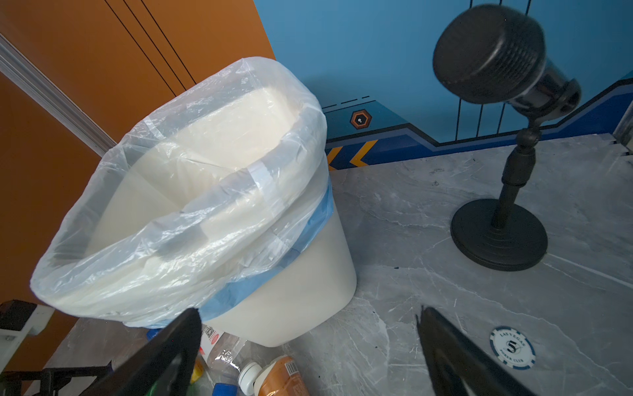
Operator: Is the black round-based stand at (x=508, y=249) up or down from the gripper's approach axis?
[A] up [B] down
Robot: [B] down
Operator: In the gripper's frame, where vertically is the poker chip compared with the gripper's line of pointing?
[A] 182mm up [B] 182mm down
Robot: [B] 182mm down
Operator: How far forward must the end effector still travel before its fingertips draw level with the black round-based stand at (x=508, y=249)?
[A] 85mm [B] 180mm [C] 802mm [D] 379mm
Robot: [B] 180mm
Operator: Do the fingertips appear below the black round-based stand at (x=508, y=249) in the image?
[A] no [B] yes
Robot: [B] yes
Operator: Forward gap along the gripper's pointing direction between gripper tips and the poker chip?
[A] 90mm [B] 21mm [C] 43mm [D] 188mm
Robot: [A] 90mm
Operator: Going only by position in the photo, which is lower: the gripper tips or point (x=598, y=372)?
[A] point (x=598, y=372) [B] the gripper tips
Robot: [A] point (x=598, y=372)
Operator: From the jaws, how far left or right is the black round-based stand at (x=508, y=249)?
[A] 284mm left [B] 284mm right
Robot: [B] 284mm right
